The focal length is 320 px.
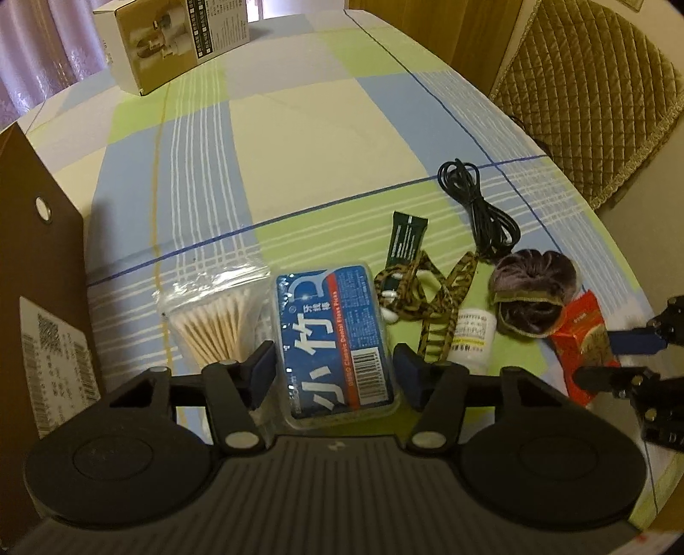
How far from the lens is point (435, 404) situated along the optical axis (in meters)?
0.075

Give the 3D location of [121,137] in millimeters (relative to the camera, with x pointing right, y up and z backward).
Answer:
(-236, 148, -269)

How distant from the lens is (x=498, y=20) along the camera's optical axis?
558 mm

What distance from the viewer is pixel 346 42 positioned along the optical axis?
1.233ft

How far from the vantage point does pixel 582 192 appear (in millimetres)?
559

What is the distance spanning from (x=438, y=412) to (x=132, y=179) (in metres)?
0.296

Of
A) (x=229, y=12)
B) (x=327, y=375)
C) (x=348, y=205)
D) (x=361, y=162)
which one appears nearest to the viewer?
(x=327, y=375)

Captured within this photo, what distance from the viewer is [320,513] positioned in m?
0.041

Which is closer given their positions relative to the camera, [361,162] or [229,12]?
[361,162]

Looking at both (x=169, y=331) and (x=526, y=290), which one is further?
(x=169, y=331)

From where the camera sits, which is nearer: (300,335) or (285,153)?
(300,335)

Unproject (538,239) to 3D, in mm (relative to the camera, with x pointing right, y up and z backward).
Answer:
(168, 27, -226)

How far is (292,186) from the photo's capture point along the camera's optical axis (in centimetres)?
23.8

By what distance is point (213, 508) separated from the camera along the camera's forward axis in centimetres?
3.9

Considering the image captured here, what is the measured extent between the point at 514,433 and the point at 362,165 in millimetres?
232

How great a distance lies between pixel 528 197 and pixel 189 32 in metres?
0.438

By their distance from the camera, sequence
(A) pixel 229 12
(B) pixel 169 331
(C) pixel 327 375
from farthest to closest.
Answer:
(A) pixel 229 12
(B) pixel 169 331
(C) pixel 327 375

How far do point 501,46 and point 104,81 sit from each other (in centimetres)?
95.4

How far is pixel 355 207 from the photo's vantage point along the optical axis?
231mm

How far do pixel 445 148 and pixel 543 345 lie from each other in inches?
7.55

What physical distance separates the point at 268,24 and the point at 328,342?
21.47 inches

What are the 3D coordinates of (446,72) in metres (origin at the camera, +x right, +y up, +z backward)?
(0.148, 0.268, -0.349)

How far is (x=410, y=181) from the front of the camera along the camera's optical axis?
0.810ft
